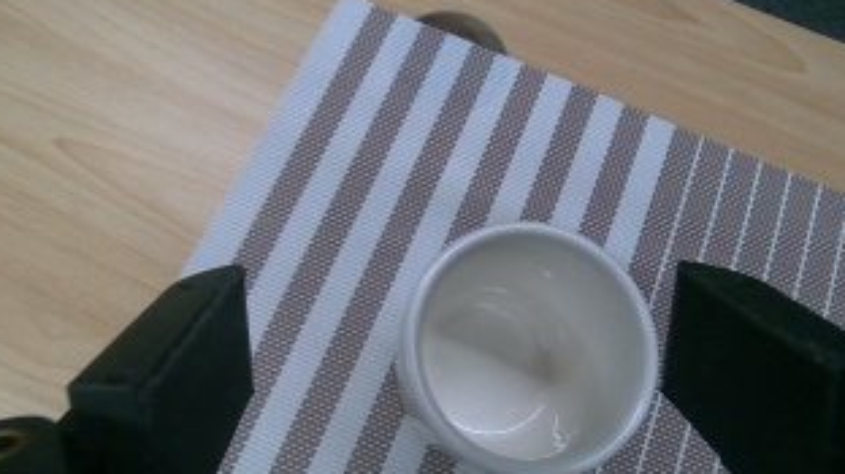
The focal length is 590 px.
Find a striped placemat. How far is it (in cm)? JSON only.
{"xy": [431, 142], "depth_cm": 23.3}
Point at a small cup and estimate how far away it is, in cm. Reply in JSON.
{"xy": [526, 356], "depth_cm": 20.3}
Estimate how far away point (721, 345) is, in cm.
8.5
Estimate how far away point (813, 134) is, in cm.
24.5
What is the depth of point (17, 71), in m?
0.23
